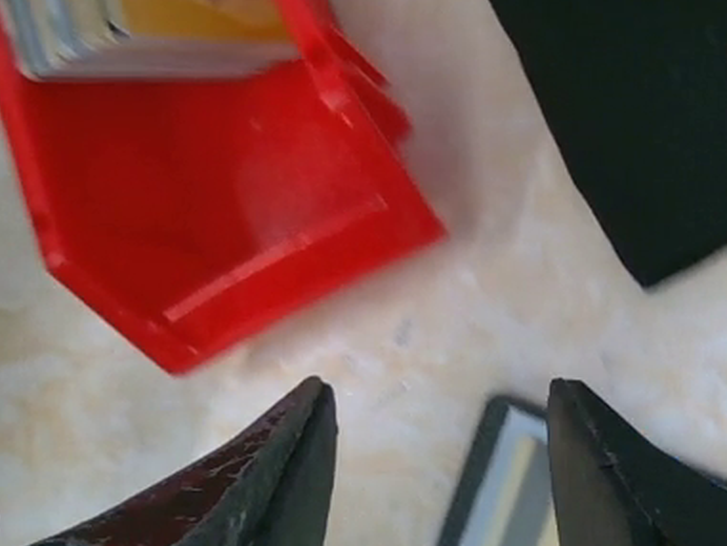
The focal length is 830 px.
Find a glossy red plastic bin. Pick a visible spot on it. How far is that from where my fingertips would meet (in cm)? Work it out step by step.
Where the fingertips would meet: at (444, 392), depth ≈ 14.9 cm
Glossy red plastic bin: at (220, 195), depth ≈ 34.7 cm
Forward = object depth − fingertip depth = 34.7 − 14.9 = 19.8 cm
Right of the fingertips ≈ -10.0 cm
Down from the fingertips ≈ -5.5 cm
Total distance = √(forward² + right² + down²) = √(19.8² + (-10.0)² + (-5.5)²) = 22.9 cm
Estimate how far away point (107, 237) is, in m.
0.30
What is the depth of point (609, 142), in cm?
29.3
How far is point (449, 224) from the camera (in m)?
0.32
